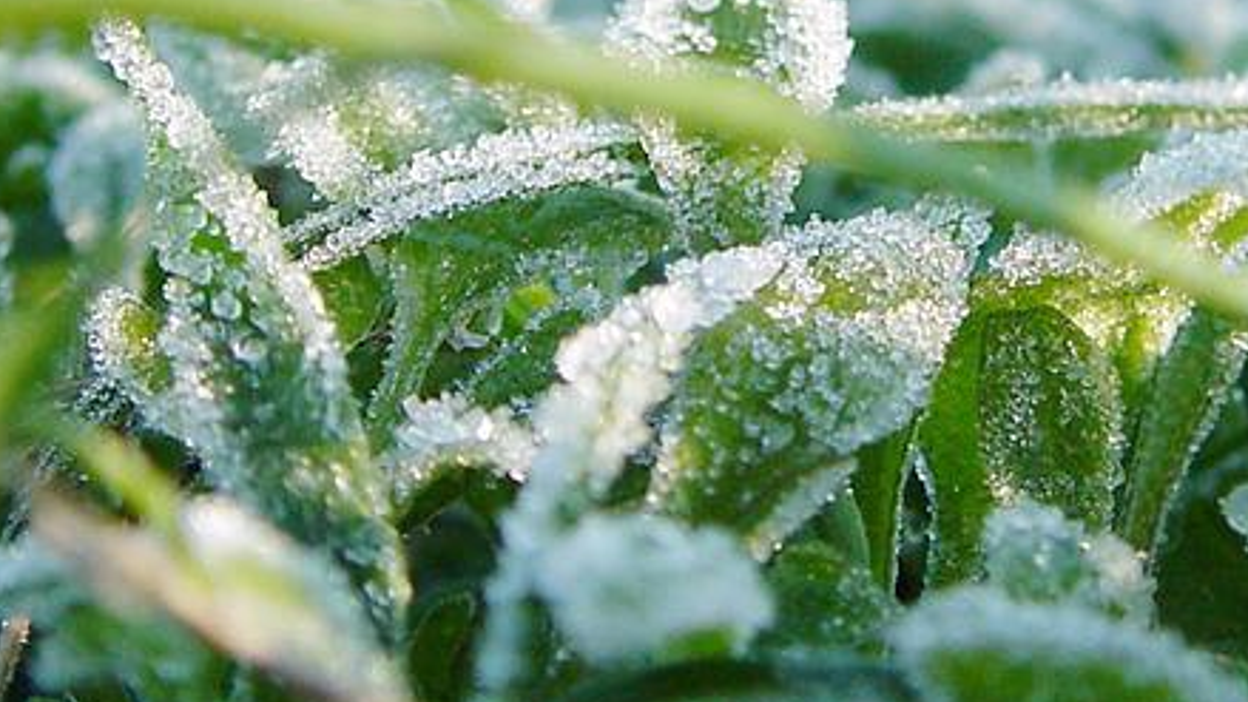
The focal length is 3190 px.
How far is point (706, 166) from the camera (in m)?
0.136
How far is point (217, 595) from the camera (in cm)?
10.5
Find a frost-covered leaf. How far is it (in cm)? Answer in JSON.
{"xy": [248, 333], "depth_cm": 12.5}
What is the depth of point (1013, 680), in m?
0.110
